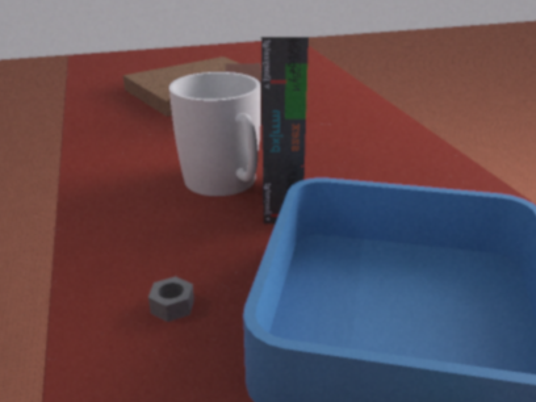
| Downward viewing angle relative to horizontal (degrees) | 30 degrees |
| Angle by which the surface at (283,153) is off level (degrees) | 90 degrees |
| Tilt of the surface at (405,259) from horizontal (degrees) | 0 degrees |
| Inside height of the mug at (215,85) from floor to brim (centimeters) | 11 cm |
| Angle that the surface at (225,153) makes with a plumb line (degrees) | 4 degrees |
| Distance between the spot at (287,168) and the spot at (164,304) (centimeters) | 18 cm |
